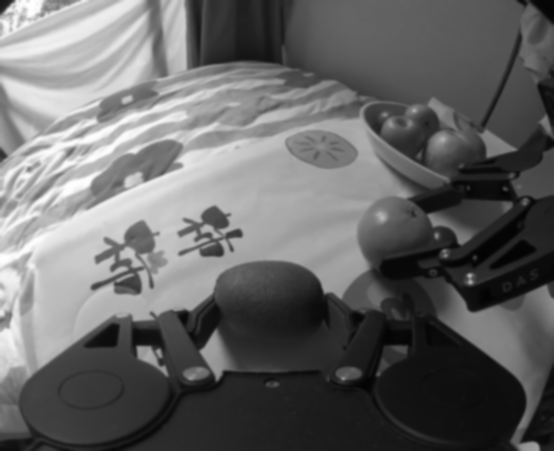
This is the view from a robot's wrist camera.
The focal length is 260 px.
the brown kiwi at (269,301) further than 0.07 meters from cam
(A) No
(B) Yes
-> (B)
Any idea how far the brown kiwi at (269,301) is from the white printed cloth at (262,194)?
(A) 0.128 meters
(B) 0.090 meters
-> (A)
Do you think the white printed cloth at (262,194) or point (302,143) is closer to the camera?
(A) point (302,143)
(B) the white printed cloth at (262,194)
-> (B)
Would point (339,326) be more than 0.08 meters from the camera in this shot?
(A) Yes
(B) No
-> (A)
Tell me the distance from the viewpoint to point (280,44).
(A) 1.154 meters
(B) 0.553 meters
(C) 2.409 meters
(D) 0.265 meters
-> (A)
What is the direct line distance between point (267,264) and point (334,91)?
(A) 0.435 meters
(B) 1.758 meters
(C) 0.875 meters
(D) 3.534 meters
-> (C)
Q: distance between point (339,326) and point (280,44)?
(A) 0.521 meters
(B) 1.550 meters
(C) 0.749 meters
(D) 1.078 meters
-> (B)
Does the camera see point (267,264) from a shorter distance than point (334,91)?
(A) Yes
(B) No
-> (A)
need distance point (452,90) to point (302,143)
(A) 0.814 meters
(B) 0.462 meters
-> (A)
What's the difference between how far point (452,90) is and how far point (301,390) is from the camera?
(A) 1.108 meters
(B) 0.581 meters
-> (B)
